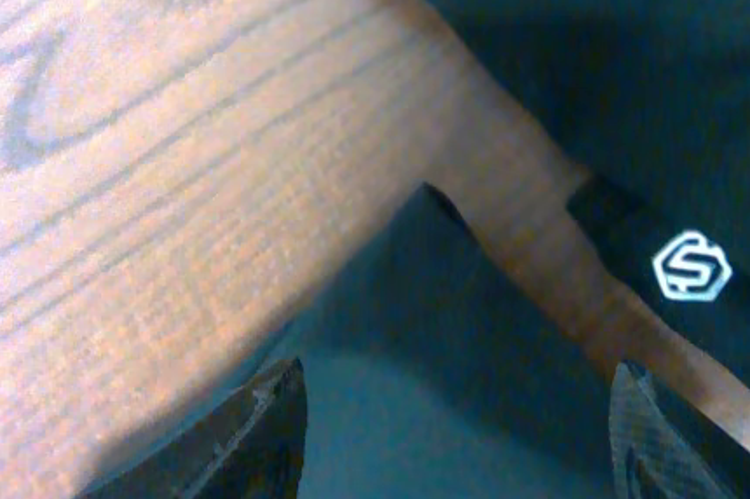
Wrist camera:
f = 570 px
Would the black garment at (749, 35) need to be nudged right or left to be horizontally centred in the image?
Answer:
Left.
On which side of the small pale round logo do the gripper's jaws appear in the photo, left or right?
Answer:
Left.
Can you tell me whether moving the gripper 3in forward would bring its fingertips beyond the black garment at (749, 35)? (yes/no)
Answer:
Yes.
